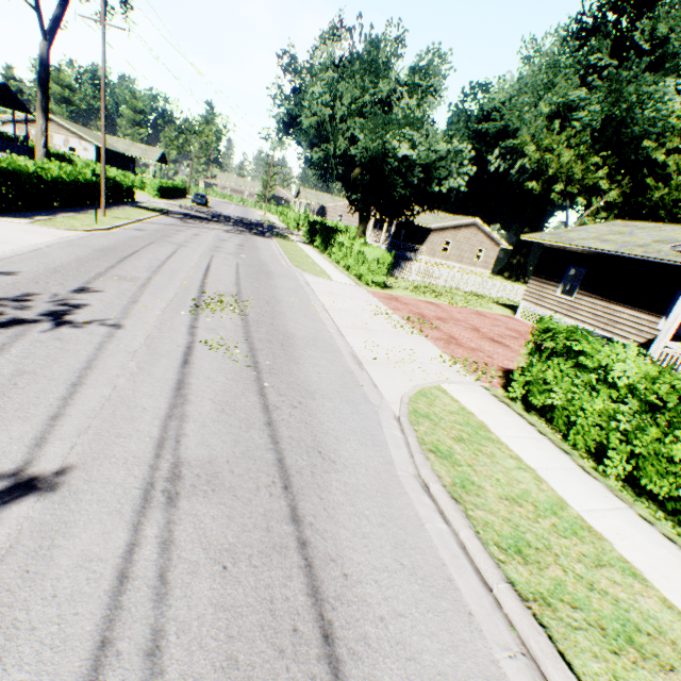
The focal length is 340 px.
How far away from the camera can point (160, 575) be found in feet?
9.55

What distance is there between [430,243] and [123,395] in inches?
1615

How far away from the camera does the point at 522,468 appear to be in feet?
18.1

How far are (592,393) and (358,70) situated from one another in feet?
66.1

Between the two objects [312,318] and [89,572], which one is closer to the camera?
[89,572]

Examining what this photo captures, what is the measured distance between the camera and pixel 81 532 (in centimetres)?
309

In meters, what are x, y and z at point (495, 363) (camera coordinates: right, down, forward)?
(4.96, 0.73, 10.90)

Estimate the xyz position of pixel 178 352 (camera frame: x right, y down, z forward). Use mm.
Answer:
(-3157, 238, 6625)

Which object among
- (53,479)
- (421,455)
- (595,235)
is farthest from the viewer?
(595,235)

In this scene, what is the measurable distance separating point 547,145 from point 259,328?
147 ft

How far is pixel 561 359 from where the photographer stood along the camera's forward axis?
7.13 meters

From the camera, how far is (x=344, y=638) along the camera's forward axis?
2797 millimetres

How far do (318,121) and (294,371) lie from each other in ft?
58.1

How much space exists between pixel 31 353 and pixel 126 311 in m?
2.61

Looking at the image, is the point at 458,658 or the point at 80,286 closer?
the point at 458,658

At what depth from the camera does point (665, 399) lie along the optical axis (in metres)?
5.24

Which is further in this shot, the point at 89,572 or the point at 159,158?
the point at 159,158

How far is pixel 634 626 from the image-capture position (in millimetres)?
3389

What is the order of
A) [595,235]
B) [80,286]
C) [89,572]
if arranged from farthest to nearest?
[595,235] → [80,286] → [89,572]

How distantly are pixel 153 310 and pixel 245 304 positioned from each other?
2694mm

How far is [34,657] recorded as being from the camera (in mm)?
2273

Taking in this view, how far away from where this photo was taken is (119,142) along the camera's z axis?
5797cm

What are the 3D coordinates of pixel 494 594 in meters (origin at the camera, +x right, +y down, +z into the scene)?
(1.57, 2.58, 3.47)
